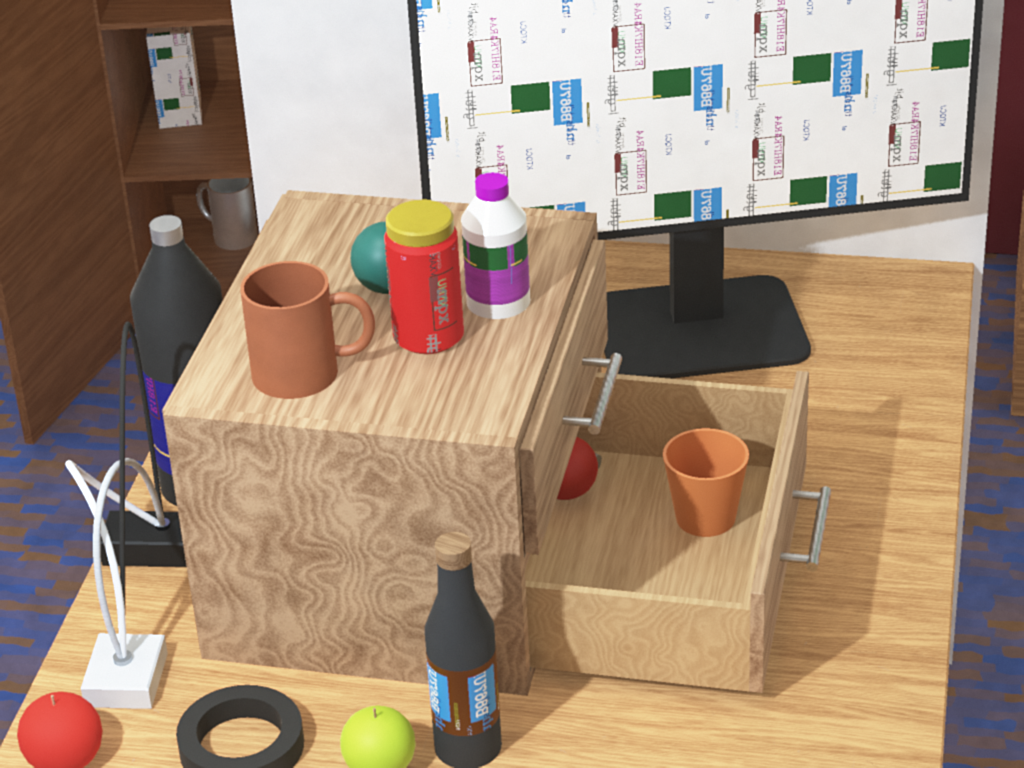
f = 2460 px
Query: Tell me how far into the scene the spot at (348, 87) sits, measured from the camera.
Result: 2.81 m
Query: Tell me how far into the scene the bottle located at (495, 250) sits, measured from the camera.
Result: 2.19 m
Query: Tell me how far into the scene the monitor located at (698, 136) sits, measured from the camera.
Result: 2.55 m
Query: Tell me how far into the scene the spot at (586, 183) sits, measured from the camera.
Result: 2.57 m
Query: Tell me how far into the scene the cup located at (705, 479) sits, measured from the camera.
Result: 2.33 m
